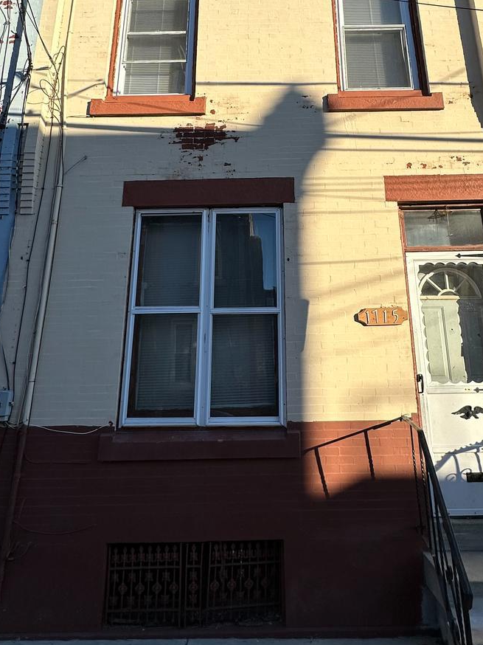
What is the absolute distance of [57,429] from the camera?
5956mm

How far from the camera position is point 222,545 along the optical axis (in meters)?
5.73

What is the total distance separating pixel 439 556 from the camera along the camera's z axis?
192 inches

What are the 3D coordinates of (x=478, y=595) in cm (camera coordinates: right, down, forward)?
(171, 194, 474)

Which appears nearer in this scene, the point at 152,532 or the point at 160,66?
the point at 152,532

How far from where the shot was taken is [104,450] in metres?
5.83

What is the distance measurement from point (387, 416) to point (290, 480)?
40.8 inches

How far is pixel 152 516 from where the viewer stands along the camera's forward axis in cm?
572

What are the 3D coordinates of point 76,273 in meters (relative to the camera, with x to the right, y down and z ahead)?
(-1.63, -0.51, 6.30)

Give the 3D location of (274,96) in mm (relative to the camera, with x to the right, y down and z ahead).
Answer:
(363, -2485, 6595)

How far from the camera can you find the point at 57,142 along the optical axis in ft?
21.7

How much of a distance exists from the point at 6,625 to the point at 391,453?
349 cm

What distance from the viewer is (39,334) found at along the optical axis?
6.13m

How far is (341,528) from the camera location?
18.3ft

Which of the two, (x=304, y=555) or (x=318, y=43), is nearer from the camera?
(x=304, y=555)

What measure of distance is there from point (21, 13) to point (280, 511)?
6.12 m

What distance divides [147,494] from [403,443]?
90.3 inches

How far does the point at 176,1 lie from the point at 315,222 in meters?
3.50

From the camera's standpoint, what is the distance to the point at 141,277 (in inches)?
253

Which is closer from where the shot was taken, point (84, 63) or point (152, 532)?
point (152, 532)

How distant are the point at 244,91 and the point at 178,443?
374 centimetres
